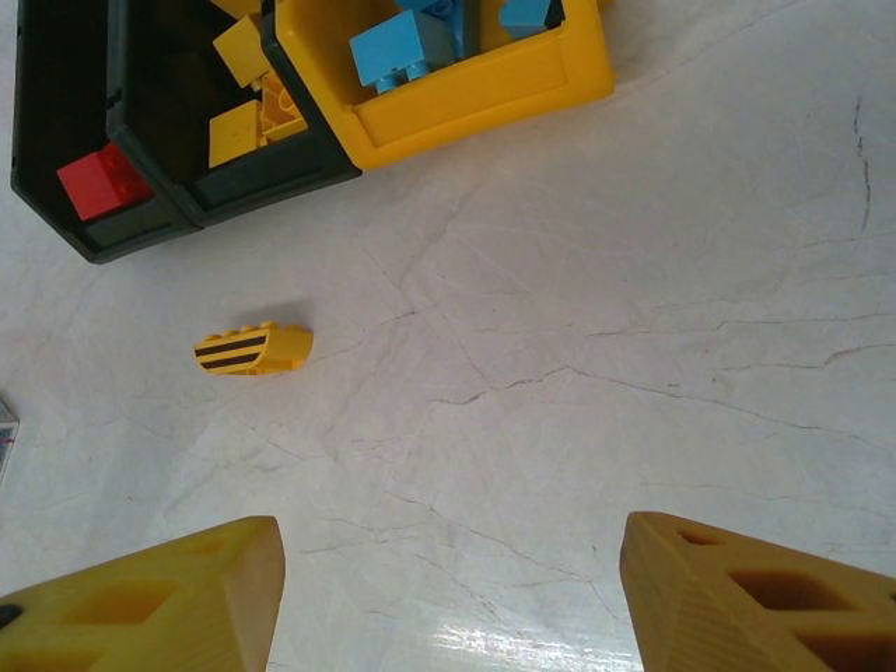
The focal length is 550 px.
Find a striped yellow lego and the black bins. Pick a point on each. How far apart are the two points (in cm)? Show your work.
Striped yellow lego: pixel (254, 349), depth: about 28.6 cm
Black bins: pixel (35, 168), depth: about 34.7 cm
Gap in the image plane: about 19.7 cm
Depth gap = 34.7 - 28.6 = 6.1 cm
Distance = sqrt(gap in the image plane^2 + depth gap^2) = sqrt(19.7^2 + 6.1^2) = 20.6 cm
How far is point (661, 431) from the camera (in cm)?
21.0
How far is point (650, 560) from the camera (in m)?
0.082
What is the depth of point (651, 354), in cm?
21.4
